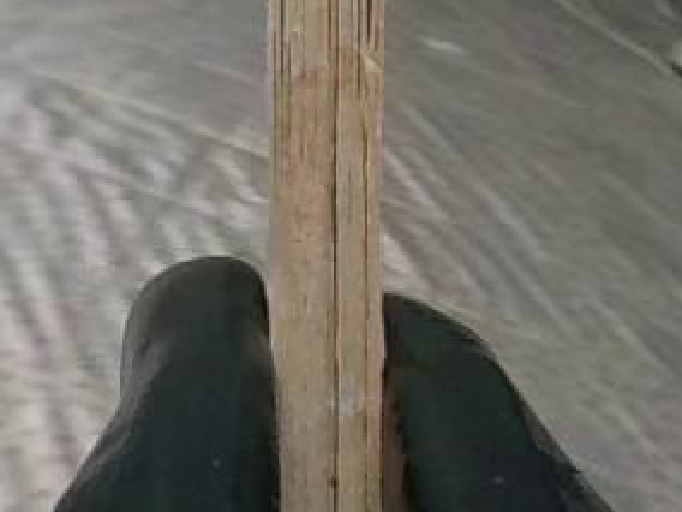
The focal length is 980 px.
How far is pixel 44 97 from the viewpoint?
2.282 feet

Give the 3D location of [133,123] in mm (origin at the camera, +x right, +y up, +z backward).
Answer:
(-153, 97, -706)

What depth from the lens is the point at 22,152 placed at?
2.094ft

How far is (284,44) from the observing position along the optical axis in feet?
0.281

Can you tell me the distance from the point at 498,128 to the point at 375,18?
0.796 m

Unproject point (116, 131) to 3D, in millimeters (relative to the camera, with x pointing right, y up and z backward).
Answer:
(-162, 90, -691)

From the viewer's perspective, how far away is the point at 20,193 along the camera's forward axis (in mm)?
607

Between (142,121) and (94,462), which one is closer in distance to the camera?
(94,462)

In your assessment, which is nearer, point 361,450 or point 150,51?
point 361,450

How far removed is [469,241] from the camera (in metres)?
0.716

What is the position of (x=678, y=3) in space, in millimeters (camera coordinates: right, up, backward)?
(418, 316, -1273)

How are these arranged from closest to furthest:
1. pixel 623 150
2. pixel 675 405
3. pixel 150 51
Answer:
pixel 675 405, pixel 150 51, pixel 623 150

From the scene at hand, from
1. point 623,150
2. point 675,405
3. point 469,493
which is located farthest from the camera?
point 623,150

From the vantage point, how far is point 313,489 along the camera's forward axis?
0.071m

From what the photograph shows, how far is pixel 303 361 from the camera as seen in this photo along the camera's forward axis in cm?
7.5

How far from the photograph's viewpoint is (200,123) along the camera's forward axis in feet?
2.402

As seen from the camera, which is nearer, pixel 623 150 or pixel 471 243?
pixel 471 243

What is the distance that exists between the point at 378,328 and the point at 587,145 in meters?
0.850

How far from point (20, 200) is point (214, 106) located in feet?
0.666

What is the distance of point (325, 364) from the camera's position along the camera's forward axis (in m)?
0.075

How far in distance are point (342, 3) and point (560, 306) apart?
0.625m

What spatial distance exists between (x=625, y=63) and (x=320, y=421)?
1060mm

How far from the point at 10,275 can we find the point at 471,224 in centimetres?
34.1
